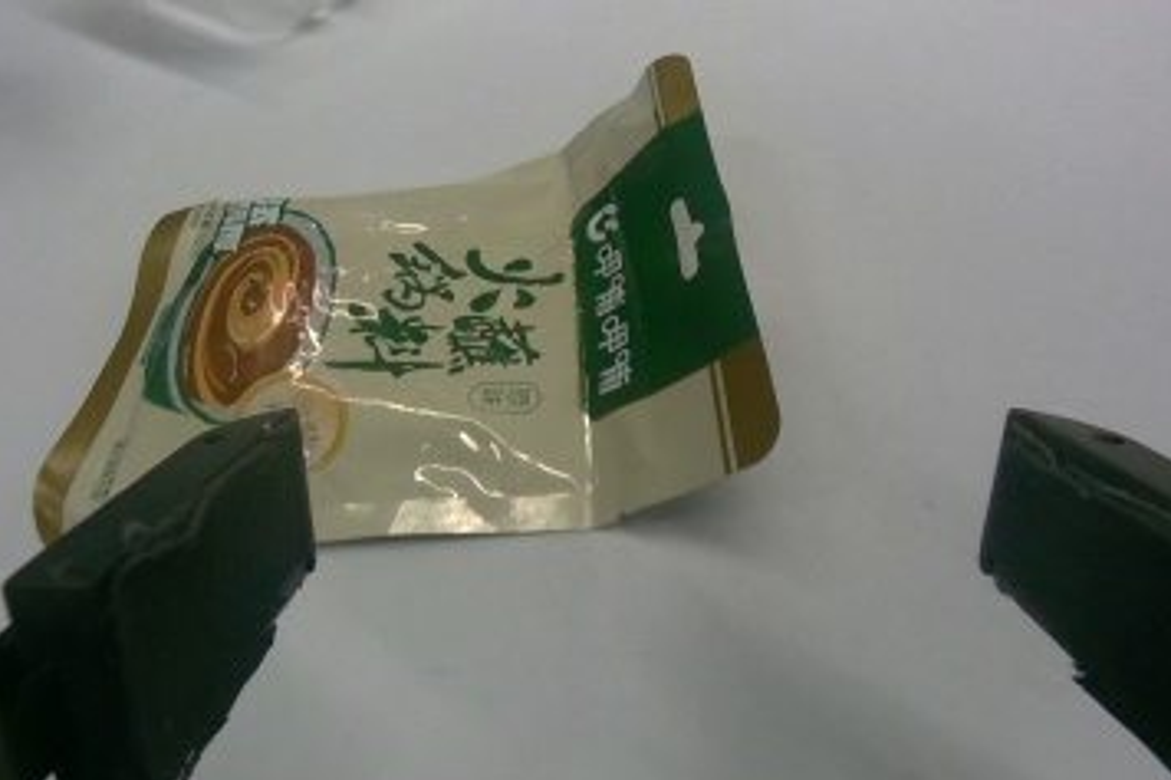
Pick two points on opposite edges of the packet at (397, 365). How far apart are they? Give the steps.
Physical size ≈ 17.4 cm
Endpoints: (41, 479), (737, 258)
Size in pixels = √((737 - 41)² + (479 - 258)²) = 730 px
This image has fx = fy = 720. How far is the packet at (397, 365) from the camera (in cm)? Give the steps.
Distance = focal length × physical size / size in pixels = 720 × 17.4 / 730 = 17.2 cm
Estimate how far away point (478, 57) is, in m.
0.289
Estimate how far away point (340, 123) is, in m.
0.272
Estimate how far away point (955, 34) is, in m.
0.255
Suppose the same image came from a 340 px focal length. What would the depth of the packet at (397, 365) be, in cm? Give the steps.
Distance = focal length × physical size / size in pixels = 340 × 17.4 / 730 = 8.1 cm
